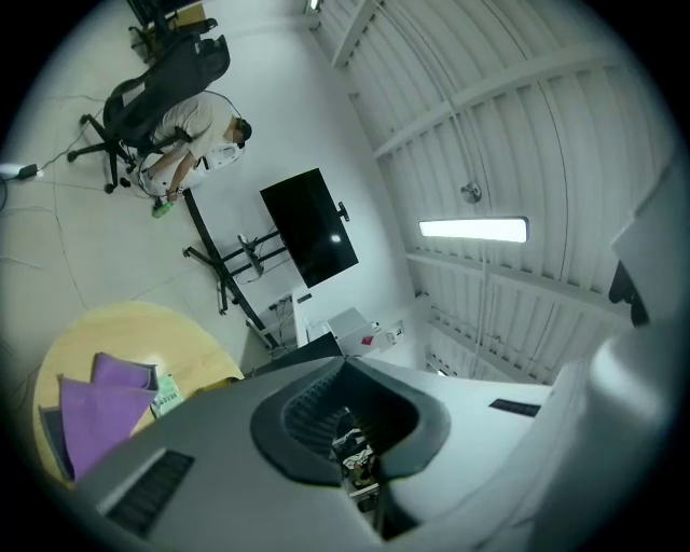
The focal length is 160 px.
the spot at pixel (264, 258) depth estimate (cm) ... 278.2
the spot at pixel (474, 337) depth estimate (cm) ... 364.4
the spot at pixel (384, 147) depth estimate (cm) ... 308.6
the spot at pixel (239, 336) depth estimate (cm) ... 252.6
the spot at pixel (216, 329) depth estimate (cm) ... 197.5
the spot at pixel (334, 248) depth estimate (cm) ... 297.0
